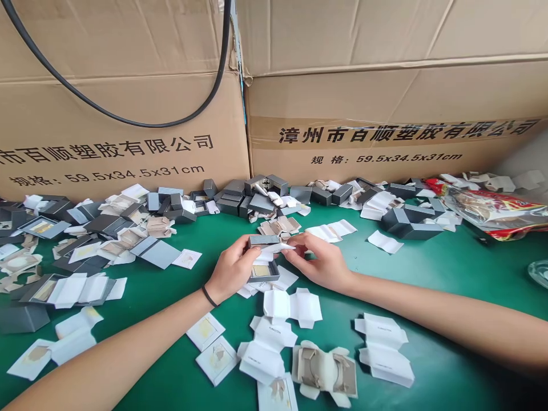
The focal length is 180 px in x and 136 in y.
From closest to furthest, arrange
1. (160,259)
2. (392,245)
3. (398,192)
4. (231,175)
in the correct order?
(160,259)
(392,245)
(231,175)
(398,192)

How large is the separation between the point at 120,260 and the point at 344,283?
1.248ft

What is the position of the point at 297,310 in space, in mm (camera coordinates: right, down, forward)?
(31, 196, 259)

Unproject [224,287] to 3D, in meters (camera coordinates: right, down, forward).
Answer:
(-0.066, 0.146, 0.236)

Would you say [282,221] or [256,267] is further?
[282,221]

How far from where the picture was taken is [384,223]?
1.373ft

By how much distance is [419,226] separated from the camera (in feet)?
1.181

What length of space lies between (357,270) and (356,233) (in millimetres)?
96

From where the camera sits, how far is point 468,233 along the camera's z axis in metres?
0.408

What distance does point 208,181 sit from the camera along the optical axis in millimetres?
417

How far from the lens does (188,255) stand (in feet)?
1.067

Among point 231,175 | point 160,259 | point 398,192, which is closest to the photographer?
point 160,259

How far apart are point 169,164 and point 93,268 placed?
0.289m

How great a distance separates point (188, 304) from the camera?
0.735ft

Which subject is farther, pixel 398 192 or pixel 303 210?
pixel 398 192

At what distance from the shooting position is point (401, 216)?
37.6cm

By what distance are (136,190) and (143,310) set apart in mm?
295

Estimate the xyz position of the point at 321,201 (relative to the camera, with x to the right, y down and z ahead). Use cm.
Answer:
(11.3, -1.2, 45.8)

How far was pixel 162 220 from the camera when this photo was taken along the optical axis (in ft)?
1.121

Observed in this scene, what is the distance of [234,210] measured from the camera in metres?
0.410

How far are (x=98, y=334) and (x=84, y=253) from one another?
157 millimetres

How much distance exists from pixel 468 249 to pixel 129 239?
63.5 centimetres

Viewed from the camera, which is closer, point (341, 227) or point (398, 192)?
point (341, 227)
